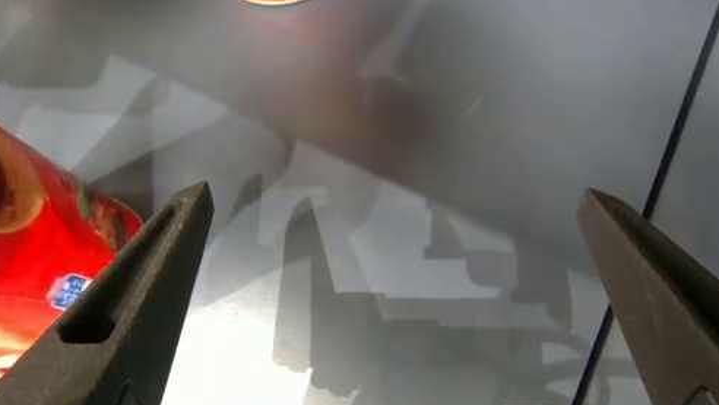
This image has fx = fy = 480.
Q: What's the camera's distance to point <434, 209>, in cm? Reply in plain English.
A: The camera is separated from point <434, 209> by 19.2 cm.
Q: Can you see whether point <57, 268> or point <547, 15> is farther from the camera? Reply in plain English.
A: Measured from the camera, the farther of point <57, 268> and point <547, 15> is point <547, 15>.
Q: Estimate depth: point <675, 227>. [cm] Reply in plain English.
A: The image puts point <675, 227> at a depth of 18.4 cm.
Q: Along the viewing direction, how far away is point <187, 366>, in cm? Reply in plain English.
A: The image puts point <187, 366> at a depth of 18.0 cm.
